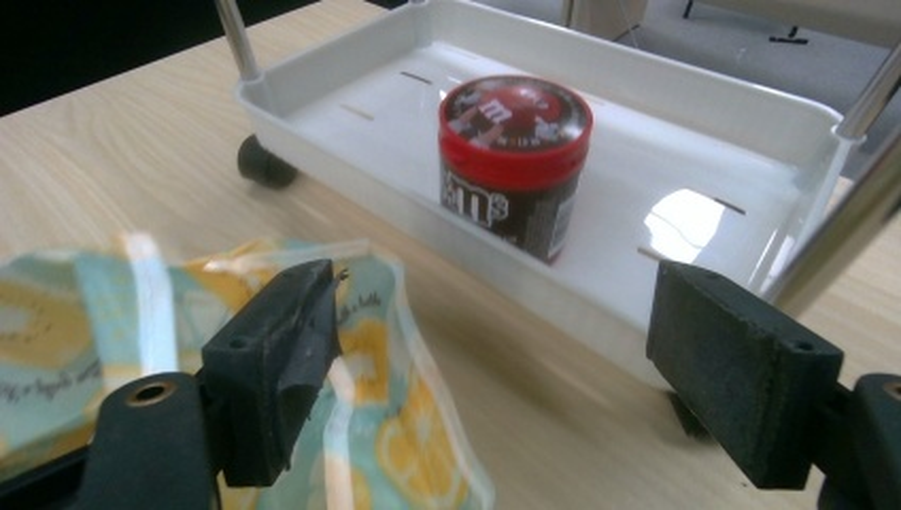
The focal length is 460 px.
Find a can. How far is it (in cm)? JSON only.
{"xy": [515, 160], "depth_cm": 18.1}
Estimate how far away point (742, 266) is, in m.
0.238
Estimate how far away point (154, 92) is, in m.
0.441
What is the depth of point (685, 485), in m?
0.200
